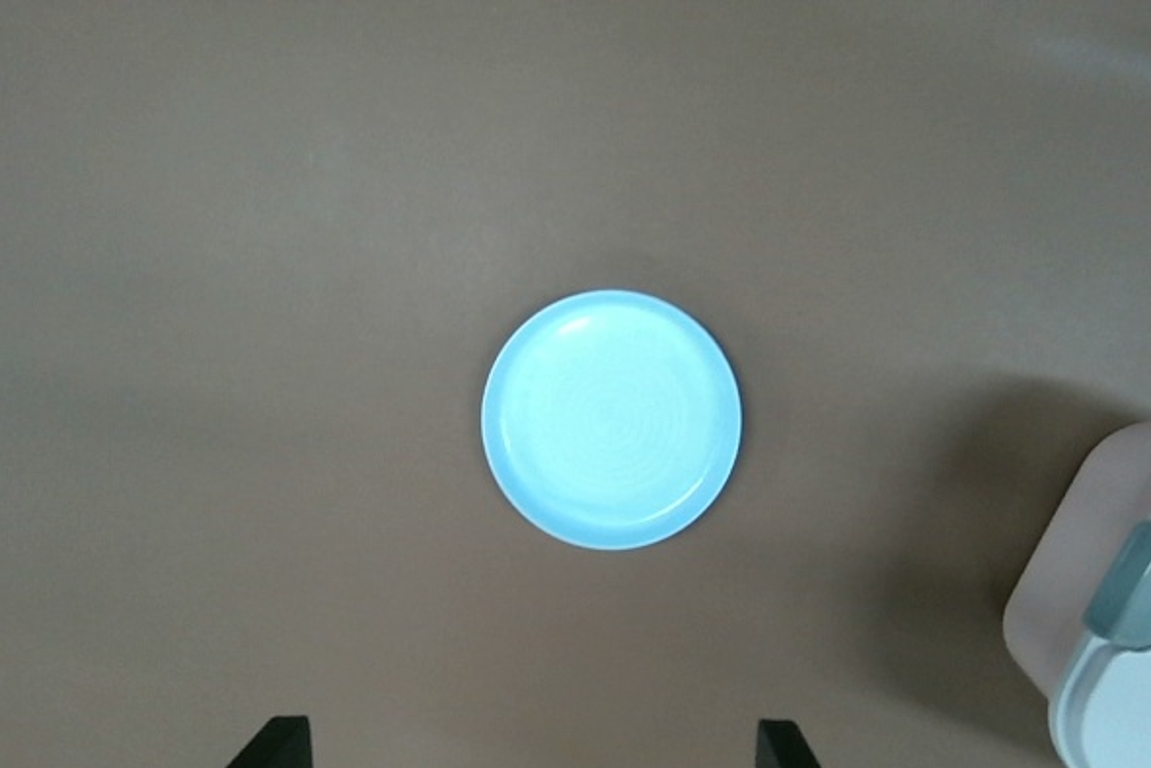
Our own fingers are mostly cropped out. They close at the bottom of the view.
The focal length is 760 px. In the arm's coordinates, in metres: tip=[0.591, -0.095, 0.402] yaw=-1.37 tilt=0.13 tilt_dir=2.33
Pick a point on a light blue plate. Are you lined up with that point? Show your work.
Light blue plate: pixel (610, 394)
Where the gripper would land: (625, 475)
Error right in the picture ≈ -0.010 m
Error up in the picture ≈ 0.059 m
Picture right, in the arm's axes = (cos(yaw), sin(yaw)) = (cos(-1.37), sin(-1.37)) = (0.199, -0.980)
Picture up, in the arm's axes = (-sin(yaw), cos(yaw)) = (0.980, 0.199)
Move = error right × picture right + error up × picture up = -0.010 × (0.199, -0.980) + 0.059 × (0.980, 0.199) = (0.056, 0.022) m
New position = tip + move = (0.591, -0.095) + (0.056, 0.022) = (0.647, -0.073) m
Length of the move = √(0.056² + 0.022²) = 0.060 m
Lined up (within 0.02 m)? 0.060 ≥ 0.02, so no
